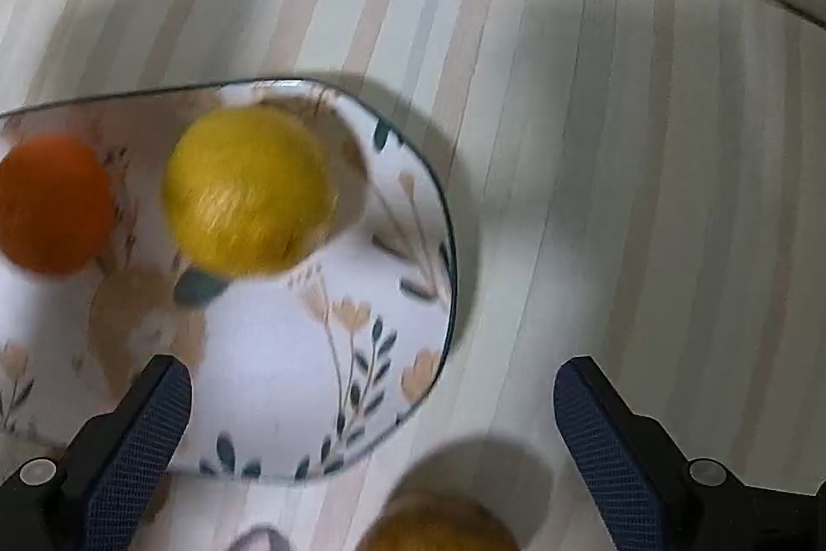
Prompt: From this view, does the yellow lemon-like fruit at pixel <250, 190> appear wider than 1 inch?
Response: Yep

Prompt: For the floral plate at pixel <280, 376> to reach the yellow lemon-like fruit at pixel <250, 190>, which vertical direction in the image does it need to move?
Response: up

